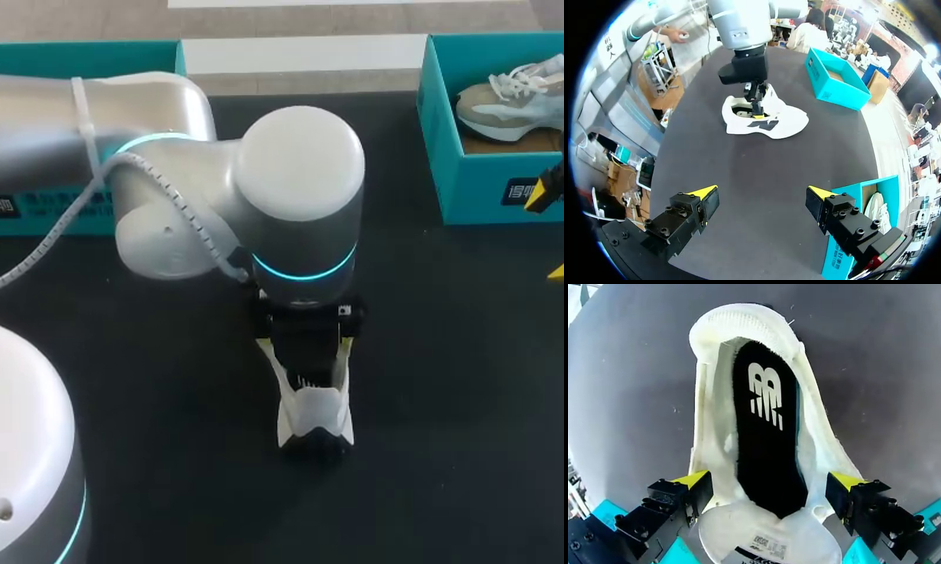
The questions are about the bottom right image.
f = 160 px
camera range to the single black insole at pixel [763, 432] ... 5.9 in
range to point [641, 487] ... 10.3 in
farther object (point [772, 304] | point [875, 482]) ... point [772, 304]
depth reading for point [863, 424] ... 6.7 in
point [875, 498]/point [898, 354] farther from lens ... point [898, 354]
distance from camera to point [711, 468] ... 4.6 in
